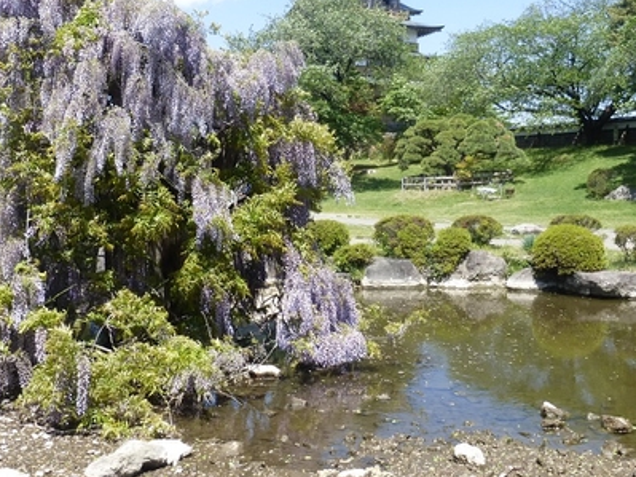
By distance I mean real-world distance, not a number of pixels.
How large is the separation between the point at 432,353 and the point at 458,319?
2997 mm

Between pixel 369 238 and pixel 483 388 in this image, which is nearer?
pixel 483 388

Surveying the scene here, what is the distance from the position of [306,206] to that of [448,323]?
5.08 m

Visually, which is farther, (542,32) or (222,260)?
(542,32)

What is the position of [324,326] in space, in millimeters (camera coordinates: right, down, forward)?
(82, 1122, 9795)

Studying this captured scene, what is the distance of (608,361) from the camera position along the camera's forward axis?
11.7 meters

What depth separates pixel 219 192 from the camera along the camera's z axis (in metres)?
9.13

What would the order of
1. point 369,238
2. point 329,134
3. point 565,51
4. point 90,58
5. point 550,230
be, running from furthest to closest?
1. point 565,51
2. point 369,238
3. point 550,230
4. point 329,134
5. point 90,58

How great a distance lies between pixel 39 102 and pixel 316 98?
24689 mm

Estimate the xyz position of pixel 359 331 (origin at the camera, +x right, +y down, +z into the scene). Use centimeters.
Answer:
(55, 122, 1013)

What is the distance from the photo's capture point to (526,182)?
3284 cm

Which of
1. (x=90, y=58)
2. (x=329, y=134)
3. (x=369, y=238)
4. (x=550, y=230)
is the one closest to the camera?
(x=90, y=58)

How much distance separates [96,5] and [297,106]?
10.2 ft

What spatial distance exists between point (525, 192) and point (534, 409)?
23240 mm

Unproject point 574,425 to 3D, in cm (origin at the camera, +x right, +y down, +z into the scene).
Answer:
(290, 210, 867)

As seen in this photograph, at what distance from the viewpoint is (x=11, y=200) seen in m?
9.01

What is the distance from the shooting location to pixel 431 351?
12.1 meters

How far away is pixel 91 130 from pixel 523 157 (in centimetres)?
2647

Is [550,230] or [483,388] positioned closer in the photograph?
[483,388]

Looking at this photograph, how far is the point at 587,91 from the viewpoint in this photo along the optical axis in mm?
33600

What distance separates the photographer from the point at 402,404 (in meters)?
9.27

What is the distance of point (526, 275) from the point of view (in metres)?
18.0

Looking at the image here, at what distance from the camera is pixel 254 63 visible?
10.1 meters
